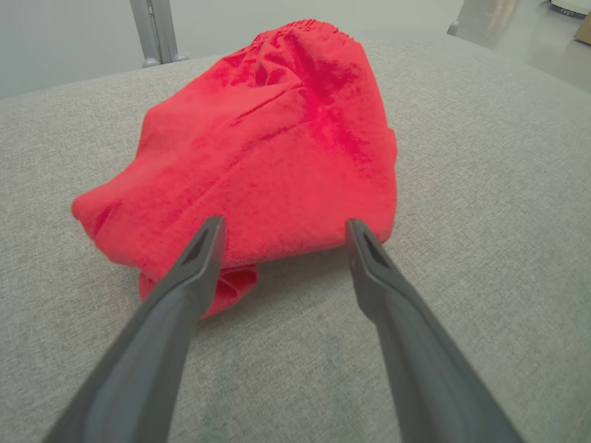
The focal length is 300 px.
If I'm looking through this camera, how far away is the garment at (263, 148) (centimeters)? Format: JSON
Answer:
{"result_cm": 14}
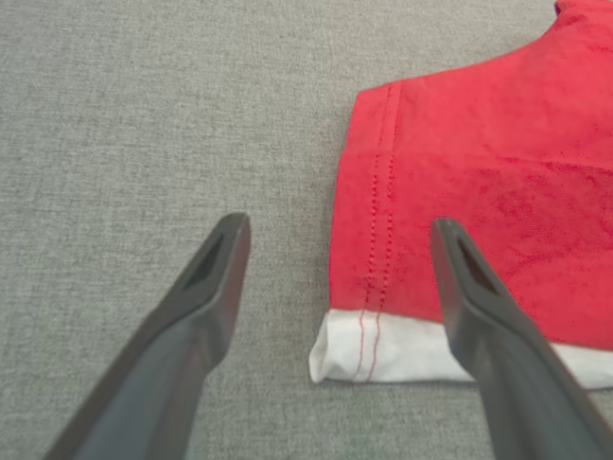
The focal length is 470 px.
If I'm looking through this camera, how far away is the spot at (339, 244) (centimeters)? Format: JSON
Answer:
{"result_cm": 14}
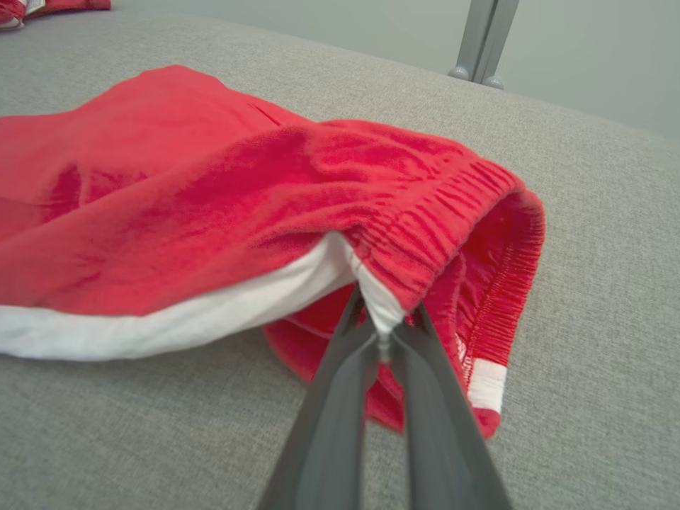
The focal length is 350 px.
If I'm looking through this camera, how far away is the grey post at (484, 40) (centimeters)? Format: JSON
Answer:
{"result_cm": 58}
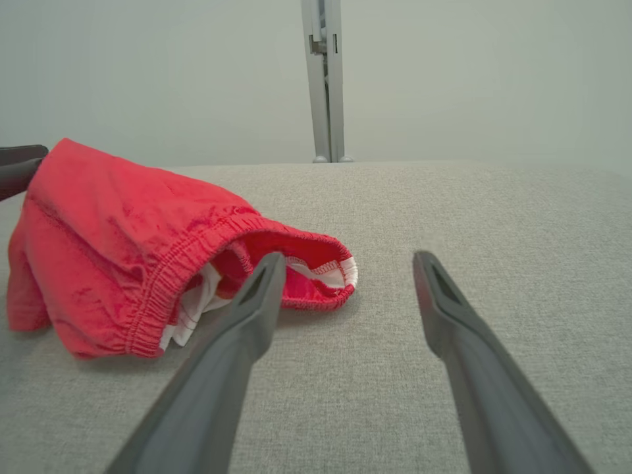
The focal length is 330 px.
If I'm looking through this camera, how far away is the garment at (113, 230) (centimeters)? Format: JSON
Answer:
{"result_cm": 19}
